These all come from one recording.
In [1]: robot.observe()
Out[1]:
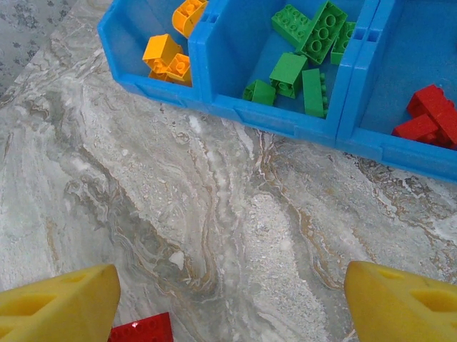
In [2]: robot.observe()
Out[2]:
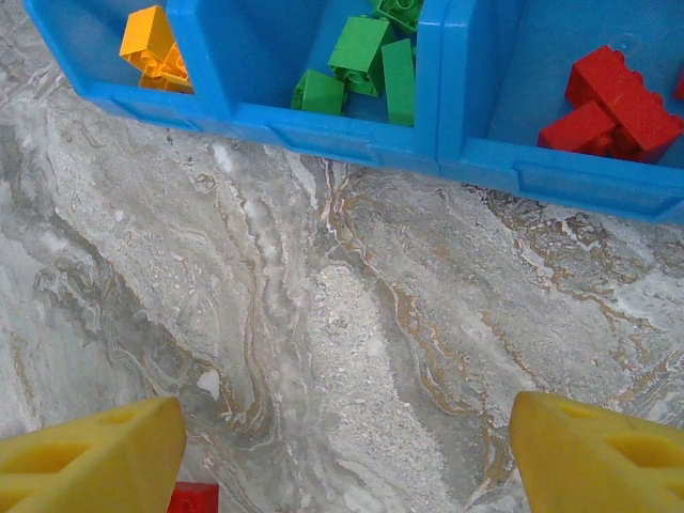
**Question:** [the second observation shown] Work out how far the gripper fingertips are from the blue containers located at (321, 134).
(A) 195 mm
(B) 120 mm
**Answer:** (A) 195 mm

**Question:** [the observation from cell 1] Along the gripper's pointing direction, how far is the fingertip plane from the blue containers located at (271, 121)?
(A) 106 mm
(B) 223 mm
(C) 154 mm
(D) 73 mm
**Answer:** (B) 223 mm

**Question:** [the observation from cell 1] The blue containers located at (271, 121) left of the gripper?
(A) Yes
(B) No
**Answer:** (B) No

